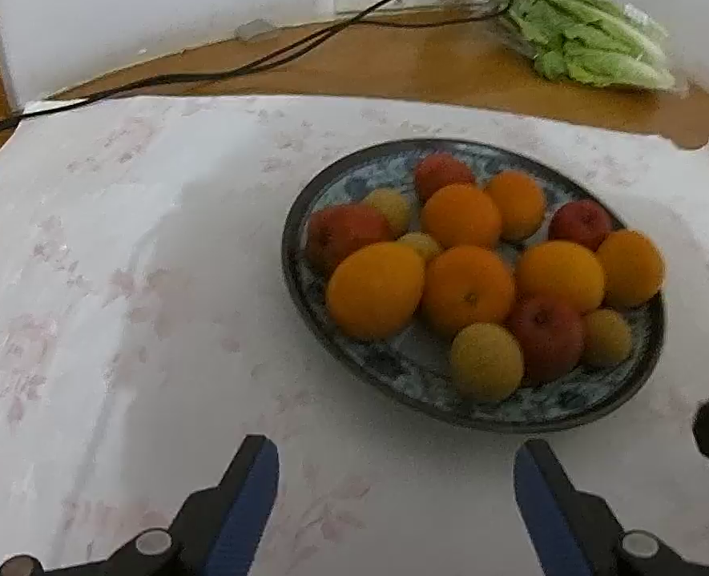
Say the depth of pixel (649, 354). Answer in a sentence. Along the camera's viewing axis, pixel (649, 354) is 176 mm out.
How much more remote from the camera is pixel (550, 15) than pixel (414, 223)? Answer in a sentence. Relative to pixel (414, 223), pixel (550, 15) is further back by 187 mm.
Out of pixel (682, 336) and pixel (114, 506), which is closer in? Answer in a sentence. In the comparison between pixel (682, 336) and pixel (114, 506), the closer to the camera is pixel (114, 506).
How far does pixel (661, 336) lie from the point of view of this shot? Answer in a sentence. From the lens, pixel (661, 336) is about 181 mm away.
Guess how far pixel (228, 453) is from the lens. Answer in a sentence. In camera coordinates, pixel (228, 453) has a depth of 158 mm.
